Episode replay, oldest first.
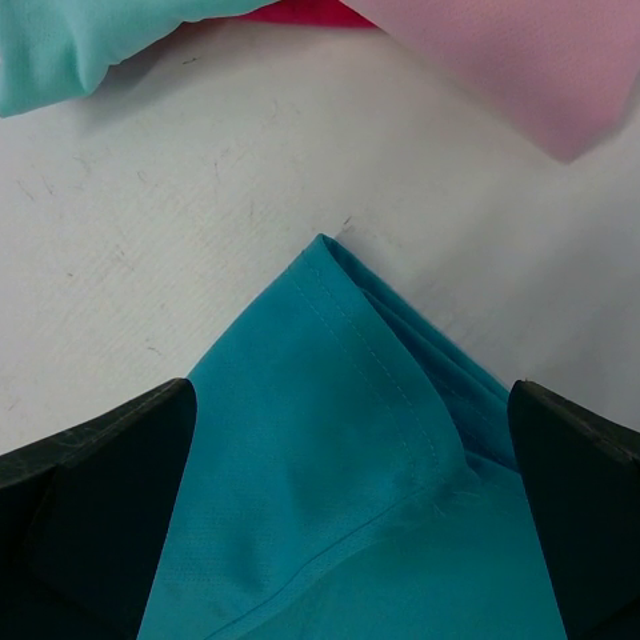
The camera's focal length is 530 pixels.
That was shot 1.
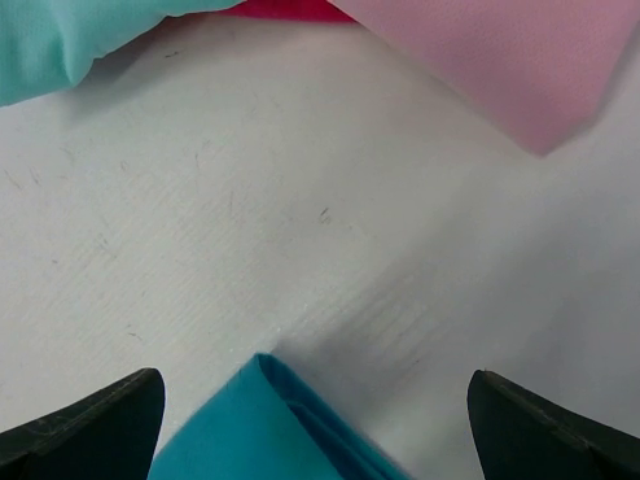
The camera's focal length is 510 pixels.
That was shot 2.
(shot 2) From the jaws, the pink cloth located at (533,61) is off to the right as seen in the photo.
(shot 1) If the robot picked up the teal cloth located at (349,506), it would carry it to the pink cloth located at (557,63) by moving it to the right in the frame.
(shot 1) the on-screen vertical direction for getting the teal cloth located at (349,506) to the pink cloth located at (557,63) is up
